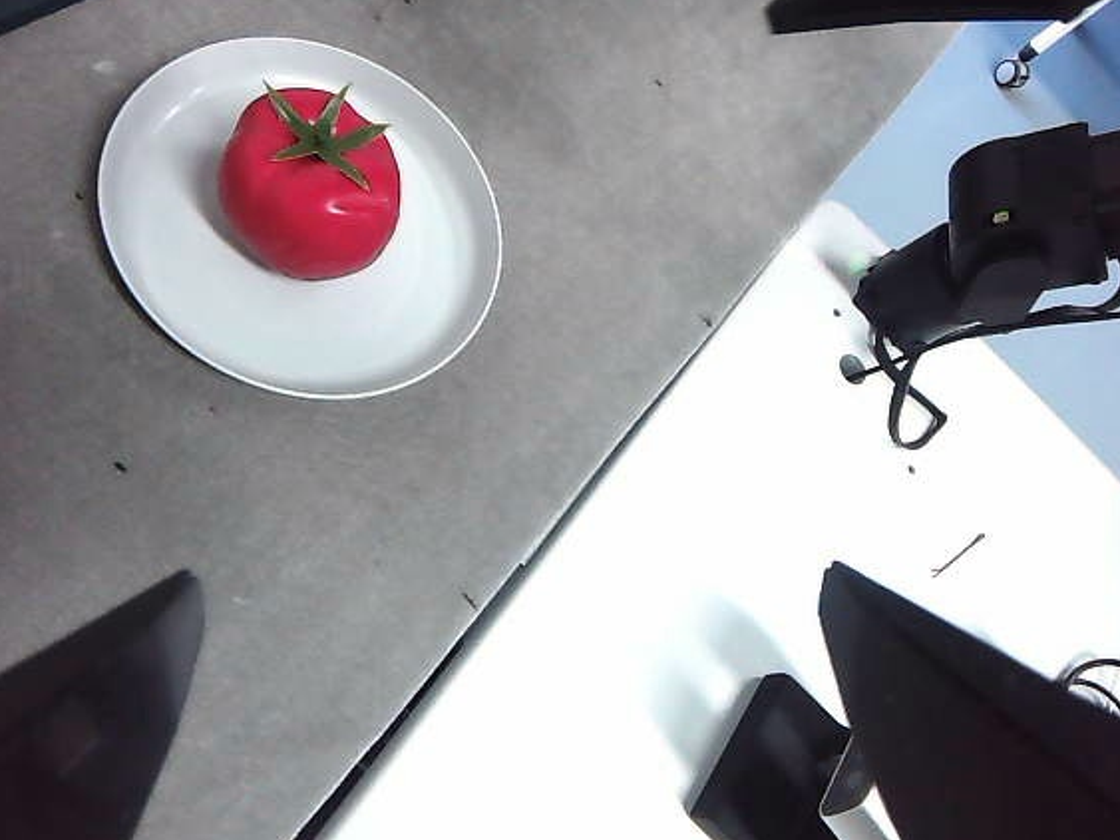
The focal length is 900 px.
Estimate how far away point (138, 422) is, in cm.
37.6
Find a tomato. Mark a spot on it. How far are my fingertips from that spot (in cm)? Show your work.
Where the fingertips would meet: at (521, 590), depth ≈ 12.3 cm
Tomato: at (311, 184), depth ≈ 37.8 cm
Forward = object depth - fingertip depth = 37.8 - 12.3 = 25.5 cm
Right of the fingertips ≈ -8.6 cm
Down from the fingertips ≈ -10.9 cm
Distance = √(forward² + right² + down²) = √(25.5² + (-8.6)² + (-10.9)²) = 29.0 cm
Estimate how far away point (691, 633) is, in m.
0.45
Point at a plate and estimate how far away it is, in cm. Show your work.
Location: (365, 333)
Edge pixels: (114, 125), (486, 311)
Size in the image = √((486 - 114)² + (311 - 125)²) = 416 px
Actual size ≈ 18.7 cm
Depth = focal length × actual size / size in the image = 900 × 18.7 / 416 = 40.5 cm
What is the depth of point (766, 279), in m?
0.55
